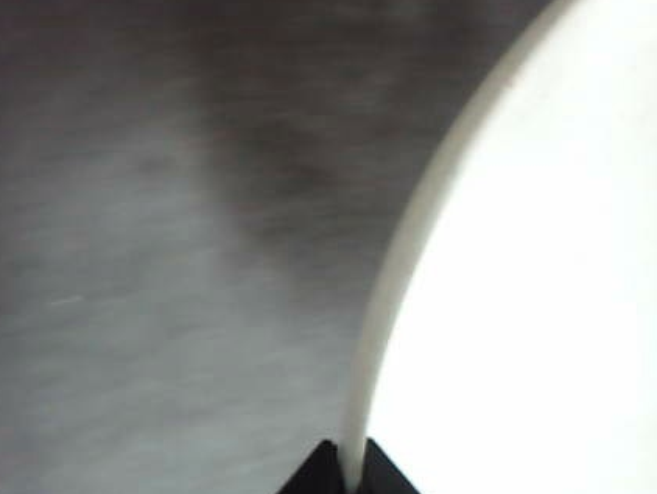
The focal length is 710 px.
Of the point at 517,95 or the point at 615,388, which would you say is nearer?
the point at 517,95

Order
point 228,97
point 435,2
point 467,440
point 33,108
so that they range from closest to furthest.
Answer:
point 467,440
point 33,108
point 228,97
point 435,2

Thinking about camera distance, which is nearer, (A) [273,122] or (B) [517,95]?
(B) [517,95]

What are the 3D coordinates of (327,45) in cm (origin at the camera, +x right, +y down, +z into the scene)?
(0.0, -5.7, 20.6)

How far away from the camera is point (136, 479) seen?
218 mm

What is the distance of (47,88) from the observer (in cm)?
17.7

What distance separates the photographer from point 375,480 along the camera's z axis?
0.102 m

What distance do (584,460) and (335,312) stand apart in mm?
91

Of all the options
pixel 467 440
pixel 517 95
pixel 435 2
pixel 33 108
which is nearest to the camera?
pixel 517 95

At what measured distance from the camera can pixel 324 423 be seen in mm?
245

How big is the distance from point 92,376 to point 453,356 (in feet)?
0.359

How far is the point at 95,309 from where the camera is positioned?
7.77 inches

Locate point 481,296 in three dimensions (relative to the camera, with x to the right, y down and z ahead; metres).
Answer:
(0.032, 0.011, 0.148)

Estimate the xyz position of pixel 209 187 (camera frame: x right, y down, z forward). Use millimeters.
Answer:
(-34, -17, 202)

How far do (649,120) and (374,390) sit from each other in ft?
0.287

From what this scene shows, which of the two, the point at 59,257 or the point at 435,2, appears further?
the point at 435,2

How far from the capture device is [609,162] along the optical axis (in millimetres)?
153

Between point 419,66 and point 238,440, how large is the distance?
0.436ft

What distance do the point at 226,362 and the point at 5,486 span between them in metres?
0.070

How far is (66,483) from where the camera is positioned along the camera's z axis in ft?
0.681

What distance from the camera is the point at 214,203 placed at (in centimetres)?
20.4

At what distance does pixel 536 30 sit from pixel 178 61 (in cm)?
10.1

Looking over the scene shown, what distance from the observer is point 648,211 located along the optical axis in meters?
0.164
